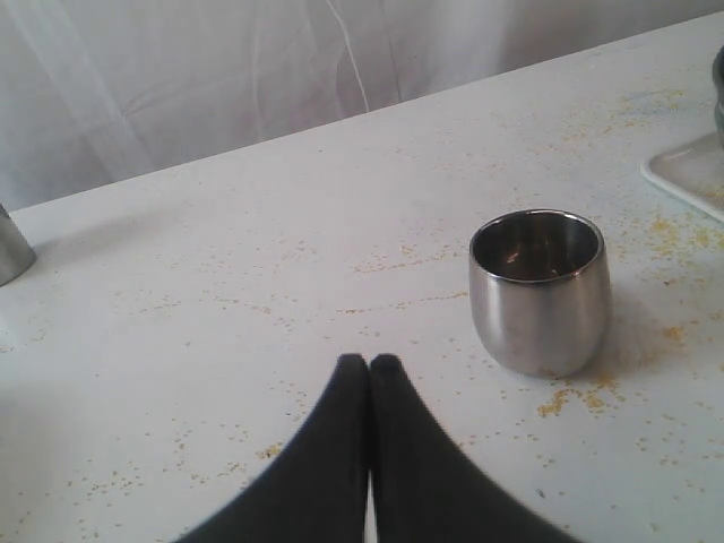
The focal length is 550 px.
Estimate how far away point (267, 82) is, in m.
0.77
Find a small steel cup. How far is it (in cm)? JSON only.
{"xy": [539, 266], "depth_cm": 32.5}
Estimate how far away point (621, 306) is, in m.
0.34
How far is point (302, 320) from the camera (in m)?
0.40
